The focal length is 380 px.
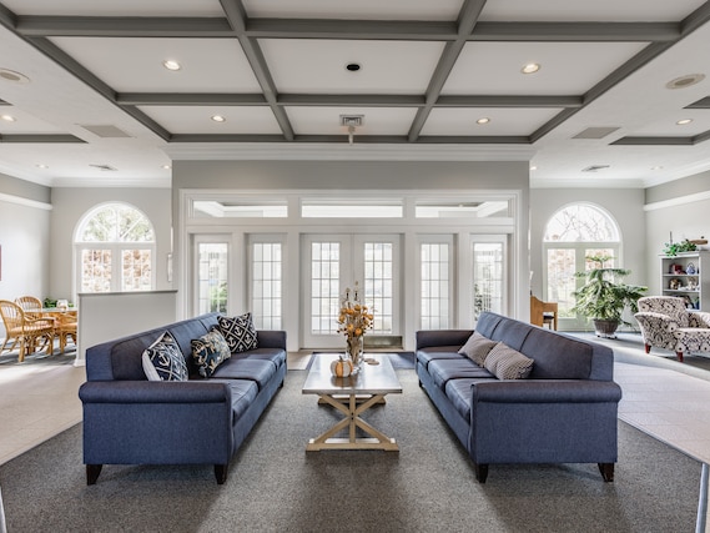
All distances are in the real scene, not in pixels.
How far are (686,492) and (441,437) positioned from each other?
4.93 feet

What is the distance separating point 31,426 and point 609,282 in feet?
28.8

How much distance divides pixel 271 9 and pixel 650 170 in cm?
746

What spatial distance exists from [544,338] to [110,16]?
4155mm

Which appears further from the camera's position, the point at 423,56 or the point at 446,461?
the point at 423,56

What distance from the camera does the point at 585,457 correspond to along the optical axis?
2.40 metres

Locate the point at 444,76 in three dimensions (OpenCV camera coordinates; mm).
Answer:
(857, -1807, 3659)

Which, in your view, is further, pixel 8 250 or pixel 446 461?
pixel 8 250

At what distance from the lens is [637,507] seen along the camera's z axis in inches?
84.5

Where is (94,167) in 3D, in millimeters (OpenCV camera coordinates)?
(-4712, -1783, 6997)

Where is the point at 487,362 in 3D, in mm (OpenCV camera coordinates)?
(1167, 847, 3383)

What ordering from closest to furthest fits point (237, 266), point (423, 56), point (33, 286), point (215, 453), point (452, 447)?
point (215, 453)
point (452, 447)
point (423, 56)
point (237, 266)
point (33, 286)

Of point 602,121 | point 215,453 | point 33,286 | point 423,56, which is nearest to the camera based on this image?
point 215,453

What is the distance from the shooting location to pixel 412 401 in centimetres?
384

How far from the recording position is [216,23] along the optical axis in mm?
2954

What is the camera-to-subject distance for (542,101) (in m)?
4.28

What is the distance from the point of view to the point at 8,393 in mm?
4188

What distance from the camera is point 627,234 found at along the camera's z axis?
26.2 ft

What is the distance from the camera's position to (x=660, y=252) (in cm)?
752

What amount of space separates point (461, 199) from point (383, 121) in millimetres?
1813

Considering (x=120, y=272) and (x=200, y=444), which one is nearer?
(x=200, y=444)

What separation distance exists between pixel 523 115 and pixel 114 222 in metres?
7.88

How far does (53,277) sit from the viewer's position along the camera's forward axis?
25.8 ft
